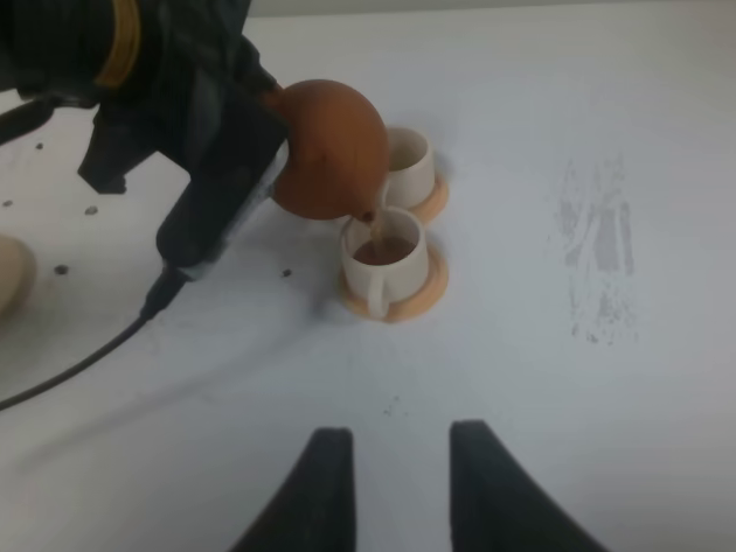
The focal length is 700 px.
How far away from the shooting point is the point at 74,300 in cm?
49.2

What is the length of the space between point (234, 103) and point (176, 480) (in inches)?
8.51

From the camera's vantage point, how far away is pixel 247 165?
0.302 meters

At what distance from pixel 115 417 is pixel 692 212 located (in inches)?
15.51

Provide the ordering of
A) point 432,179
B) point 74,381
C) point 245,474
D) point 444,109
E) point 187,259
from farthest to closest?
point 444,109 → point 432,179 → point 74,381 → point 245,474 → point 187,259

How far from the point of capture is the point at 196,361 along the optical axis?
1.459ft

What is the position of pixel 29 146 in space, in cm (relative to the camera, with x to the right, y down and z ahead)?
(-29.5, -11.3, 62.1)

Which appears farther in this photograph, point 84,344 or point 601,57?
point 601,57

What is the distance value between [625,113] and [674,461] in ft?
1.633

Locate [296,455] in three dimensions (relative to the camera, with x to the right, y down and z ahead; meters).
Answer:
(-0.040, 0.100, 0.392)

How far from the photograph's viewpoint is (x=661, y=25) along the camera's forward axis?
632mm

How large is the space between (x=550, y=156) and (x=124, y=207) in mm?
330

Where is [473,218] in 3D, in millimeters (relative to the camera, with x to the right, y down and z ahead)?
(75, -41, 499)

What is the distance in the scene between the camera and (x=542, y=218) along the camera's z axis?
1.608ft

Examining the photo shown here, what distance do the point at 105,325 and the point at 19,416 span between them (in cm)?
7.6

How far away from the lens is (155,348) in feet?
1.495

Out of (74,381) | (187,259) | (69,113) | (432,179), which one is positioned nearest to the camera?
(187,259)

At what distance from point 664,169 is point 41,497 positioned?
0.455 meters

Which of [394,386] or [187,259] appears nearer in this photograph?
[187,259]

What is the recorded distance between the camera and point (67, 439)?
419mm

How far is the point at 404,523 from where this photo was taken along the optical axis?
36.1cm

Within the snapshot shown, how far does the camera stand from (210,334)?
0.458 meters

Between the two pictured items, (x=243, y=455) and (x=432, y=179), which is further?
(x=432, y=179)
